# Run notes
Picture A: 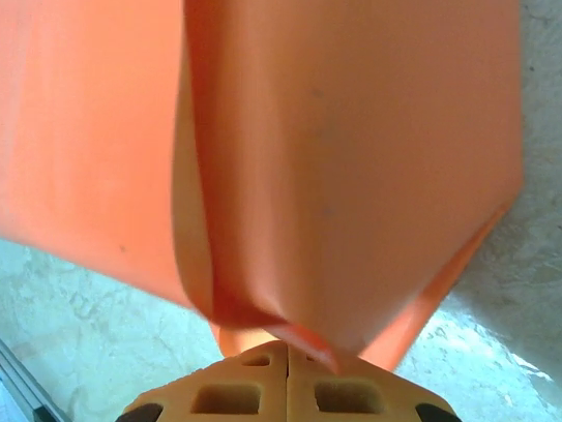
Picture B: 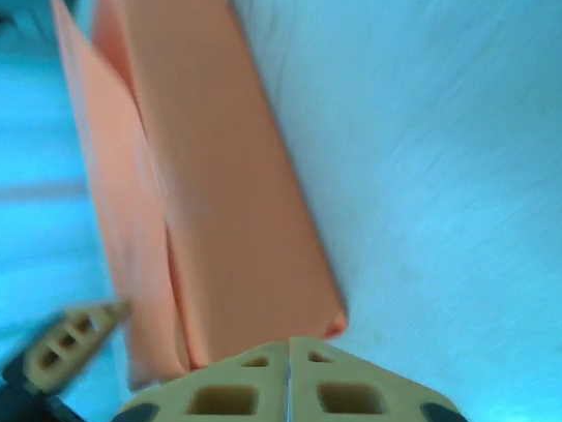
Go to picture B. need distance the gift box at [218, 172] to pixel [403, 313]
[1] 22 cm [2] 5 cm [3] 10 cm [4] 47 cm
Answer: 3
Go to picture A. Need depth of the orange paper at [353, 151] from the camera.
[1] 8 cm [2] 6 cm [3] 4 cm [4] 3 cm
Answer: 2
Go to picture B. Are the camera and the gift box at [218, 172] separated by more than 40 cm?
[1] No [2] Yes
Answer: 1
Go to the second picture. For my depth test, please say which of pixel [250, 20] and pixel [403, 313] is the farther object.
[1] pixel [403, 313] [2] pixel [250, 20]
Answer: 2
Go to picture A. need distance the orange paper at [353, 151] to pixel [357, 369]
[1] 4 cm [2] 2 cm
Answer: 1
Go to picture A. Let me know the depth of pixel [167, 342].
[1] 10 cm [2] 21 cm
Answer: 2
